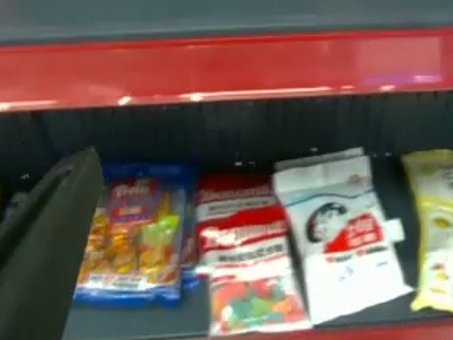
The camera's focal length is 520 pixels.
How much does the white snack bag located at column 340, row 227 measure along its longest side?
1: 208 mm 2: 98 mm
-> 1
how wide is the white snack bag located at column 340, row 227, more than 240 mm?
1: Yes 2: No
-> 2
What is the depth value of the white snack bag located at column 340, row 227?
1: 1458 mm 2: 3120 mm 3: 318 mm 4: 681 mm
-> 4
